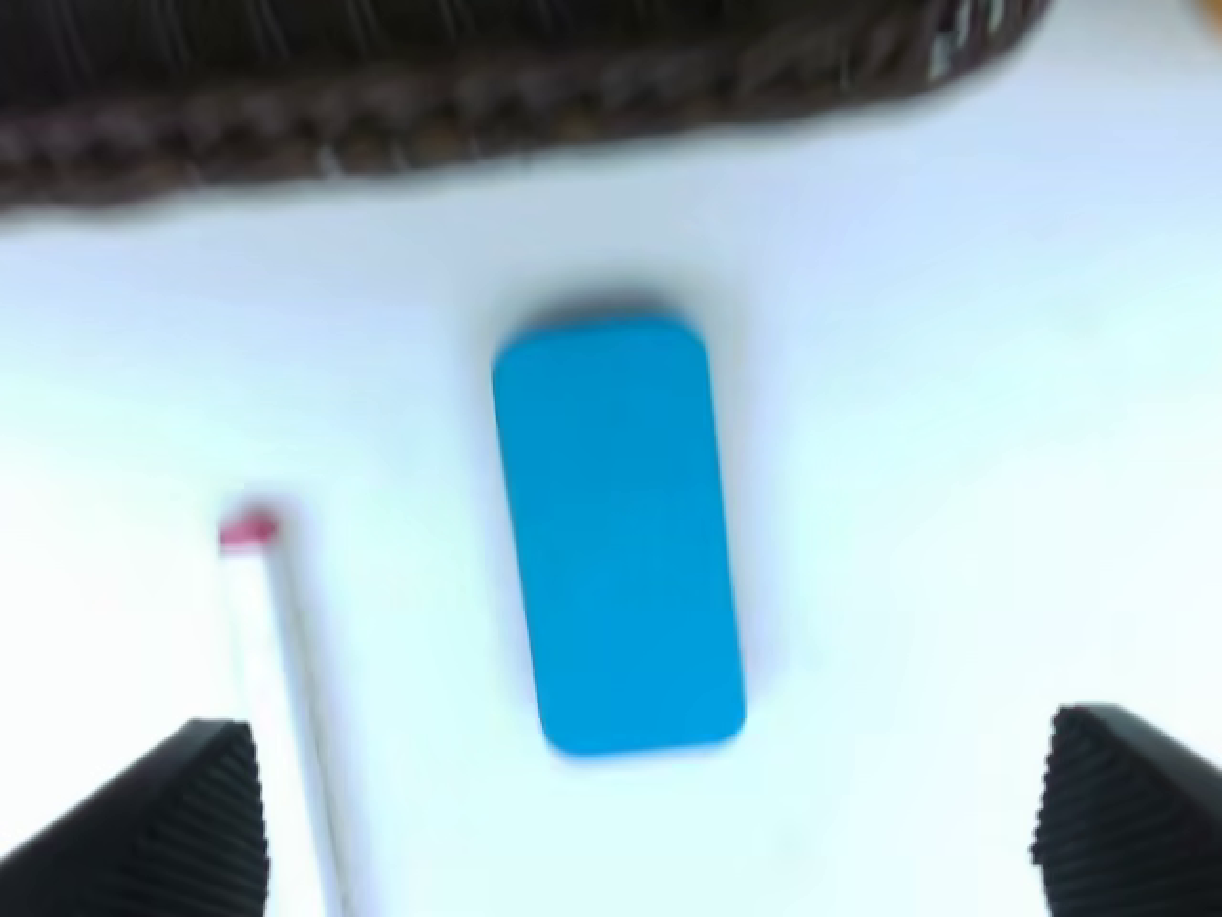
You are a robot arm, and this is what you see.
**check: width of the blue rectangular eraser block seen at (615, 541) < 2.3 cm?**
No

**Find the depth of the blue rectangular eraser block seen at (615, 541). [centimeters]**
26 cm

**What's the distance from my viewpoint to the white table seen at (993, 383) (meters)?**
0.27 m

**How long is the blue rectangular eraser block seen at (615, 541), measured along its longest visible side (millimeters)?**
104 mm

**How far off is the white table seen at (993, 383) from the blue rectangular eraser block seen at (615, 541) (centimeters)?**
10 cm

